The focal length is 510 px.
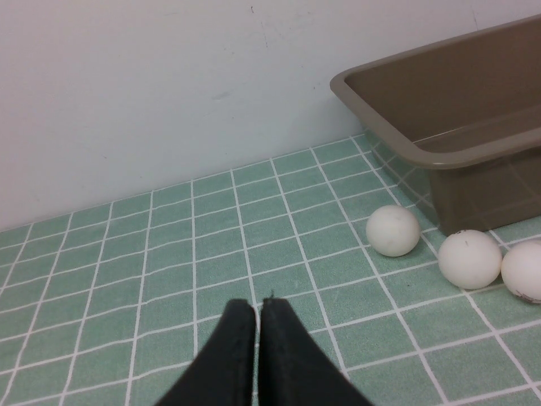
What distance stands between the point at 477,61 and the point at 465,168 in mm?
227

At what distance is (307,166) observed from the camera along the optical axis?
1.843ft

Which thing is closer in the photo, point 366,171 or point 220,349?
point 220,349

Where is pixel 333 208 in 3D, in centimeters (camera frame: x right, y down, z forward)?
(5.9, 0.6, 47.9)

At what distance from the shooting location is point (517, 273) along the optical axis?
1.064 ft

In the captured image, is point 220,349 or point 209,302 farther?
point 209,302

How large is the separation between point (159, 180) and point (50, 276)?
0.170 meters

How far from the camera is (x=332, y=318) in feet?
1.179

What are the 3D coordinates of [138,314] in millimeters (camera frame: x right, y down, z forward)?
(-107, 91, 408)

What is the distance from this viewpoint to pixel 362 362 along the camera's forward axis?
32.3cm

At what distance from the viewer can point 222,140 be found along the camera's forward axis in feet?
1.922

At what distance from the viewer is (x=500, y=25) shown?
526mm

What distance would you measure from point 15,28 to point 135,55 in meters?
0.116

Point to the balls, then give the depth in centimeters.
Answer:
(393, 230), 38.3 centimeters

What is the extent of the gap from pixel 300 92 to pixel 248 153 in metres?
0.091

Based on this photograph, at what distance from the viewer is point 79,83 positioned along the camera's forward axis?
0.527 metres

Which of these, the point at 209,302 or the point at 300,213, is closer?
the point at 209,302

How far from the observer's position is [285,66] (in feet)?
1.820
